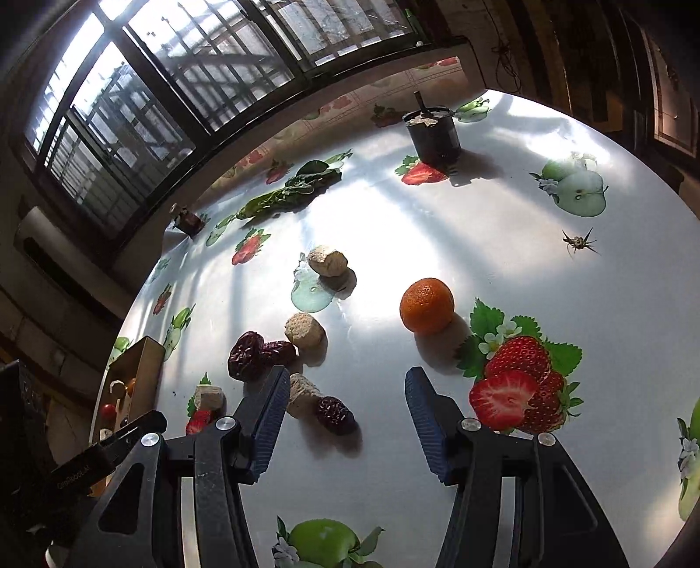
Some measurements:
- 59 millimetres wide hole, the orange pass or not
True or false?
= true
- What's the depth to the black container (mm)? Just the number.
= 247
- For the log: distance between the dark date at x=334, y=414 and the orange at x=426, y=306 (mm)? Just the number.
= 84
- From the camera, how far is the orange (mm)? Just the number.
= 149
